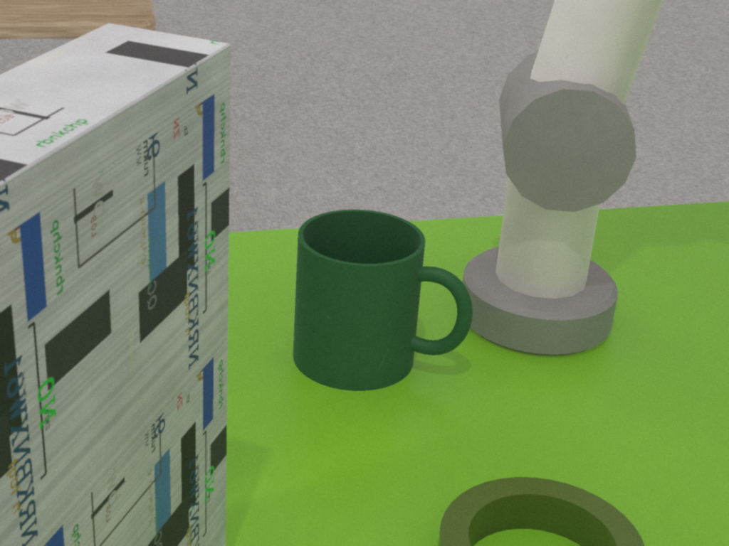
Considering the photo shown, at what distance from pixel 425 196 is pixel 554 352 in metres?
1.835

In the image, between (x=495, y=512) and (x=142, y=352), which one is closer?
(x=142, y=352)

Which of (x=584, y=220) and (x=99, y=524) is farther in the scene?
(x=584, y=220)

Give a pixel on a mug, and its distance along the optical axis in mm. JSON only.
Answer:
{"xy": [365, 301], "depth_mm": 715}

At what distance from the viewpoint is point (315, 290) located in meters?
0.724

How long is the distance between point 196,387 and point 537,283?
34.8 centimetres

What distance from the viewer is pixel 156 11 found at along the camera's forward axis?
3787mm

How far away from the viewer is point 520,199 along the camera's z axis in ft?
2.554

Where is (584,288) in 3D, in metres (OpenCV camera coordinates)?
(0.154, 0.011, 0.814)

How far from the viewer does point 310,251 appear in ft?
2.350

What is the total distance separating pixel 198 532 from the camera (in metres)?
0.547

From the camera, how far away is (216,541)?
22.53 inches

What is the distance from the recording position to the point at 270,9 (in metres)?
3.889

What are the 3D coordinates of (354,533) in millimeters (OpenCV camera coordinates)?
(-6, 140, 625)

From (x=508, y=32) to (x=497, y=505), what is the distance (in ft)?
11.027

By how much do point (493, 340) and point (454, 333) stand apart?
0.070 m

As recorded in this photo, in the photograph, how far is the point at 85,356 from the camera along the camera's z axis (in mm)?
404

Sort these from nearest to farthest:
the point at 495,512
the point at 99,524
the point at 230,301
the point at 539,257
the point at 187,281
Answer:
1. the point at 99,524
2. the point at 187,281
3. the point at 495,512
4. the point at 539,257
5. the point at 230,301
